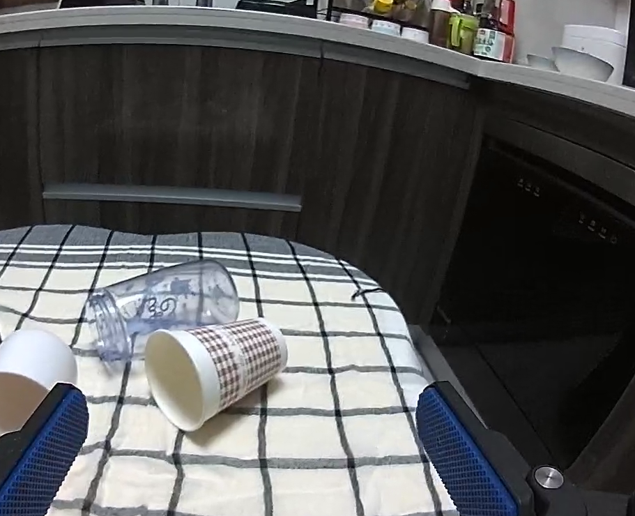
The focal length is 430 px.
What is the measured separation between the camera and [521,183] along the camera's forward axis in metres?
0.809

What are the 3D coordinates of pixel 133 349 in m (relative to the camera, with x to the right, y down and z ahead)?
(-0.143, 0.072, 0.308)

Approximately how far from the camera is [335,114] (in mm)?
884

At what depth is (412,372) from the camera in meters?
0.390

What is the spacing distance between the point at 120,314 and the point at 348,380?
0.654ft

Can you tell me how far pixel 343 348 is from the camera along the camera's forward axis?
1.321 feet

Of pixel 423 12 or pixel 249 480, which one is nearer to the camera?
pixel 249 480

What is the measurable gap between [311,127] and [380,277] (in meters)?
0.418

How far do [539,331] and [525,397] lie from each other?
0.457ft

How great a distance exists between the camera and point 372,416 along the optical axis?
327mm

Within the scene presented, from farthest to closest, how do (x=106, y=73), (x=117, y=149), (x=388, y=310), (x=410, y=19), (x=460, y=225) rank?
(x=410, y=19), (x=460, y=225), (x=117, y=149), (x=106, y=73), (x=388, y=310)

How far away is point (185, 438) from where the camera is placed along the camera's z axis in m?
0.273

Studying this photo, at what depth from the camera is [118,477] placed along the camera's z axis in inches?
8.90

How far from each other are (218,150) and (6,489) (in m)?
0.868

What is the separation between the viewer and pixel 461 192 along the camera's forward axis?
101.3 cm

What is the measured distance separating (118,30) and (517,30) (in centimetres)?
96.3

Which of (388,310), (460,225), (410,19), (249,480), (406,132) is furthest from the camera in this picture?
(410,19)

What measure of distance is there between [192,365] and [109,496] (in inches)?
4.02

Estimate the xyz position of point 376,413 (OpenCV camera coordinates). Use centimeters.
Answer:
(5.1, 12.5, 33.0)

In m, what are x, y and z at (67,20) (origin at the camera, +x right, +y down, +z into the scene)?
(-0.468, -0.478, 0.642)

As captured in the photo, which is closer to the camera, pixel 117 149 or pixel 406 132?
pixel 117 149

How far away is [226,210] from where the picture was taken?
3.035ft

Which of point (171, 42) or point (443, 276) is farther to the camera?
point (443, 276)
